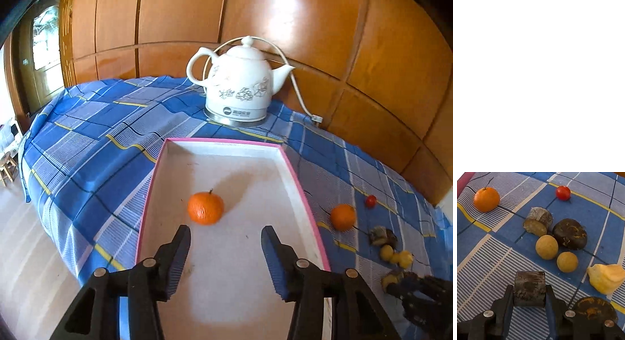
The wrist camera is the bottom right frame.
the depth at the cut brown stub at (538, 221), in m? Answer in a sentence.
The range from the camera to the cut brown stub at (538, 221) is 0.148 metres.
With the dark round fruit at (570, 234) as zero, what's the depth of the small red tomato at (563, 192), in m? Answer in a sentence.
Along the optical axis, the small red tomato at (563, 192) is offset behind the dark round fruit at (570, 234) by 0.049 metres.
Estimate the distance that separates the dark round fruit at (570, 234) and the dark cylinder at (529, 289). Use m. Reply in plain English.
Straight-line distance, the dark round fruit at (570, 234) to the dark cylinder at (529, 289): 0.080 metres.
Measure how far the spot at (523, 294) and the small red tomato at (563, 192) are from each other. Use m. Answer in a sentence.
The Euclidean distance from the spot at (523, 294) to the small red tomato at (563, 192) measures 0.172 metres.
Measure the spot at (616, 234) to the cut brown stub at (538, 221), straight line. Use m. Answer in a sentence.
In the real scene, the spot at (616, 234) and the cut brown stub at (538, 221) are separated by 0.128 metres, point to point.
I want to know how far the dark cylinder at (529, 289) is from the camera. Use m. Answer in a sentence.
The z-distance from the camera to the dark cylinder at (529, 289) is 0.108 metres.
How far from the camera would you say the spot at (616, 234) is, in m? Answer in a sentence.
The camera sees the spot at (616, 234) at a depth of 0.183 metres.
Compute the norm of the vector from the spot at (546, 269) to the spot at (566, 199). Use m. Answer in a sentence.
In the real scene, the spot at (546, 269) and the spot at (566, 199) are separated by 0.128 metres, point to point.
